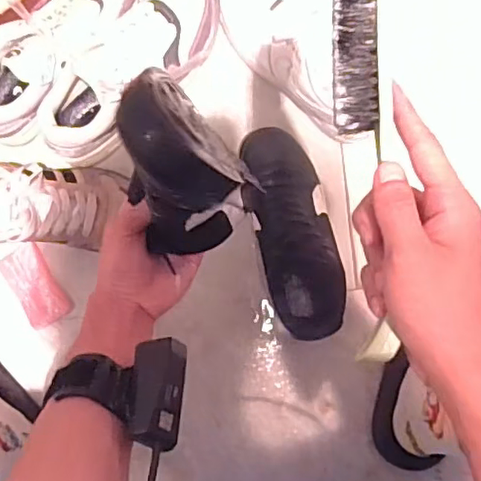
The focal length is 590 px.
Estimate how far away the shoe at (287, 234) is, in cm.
71.6
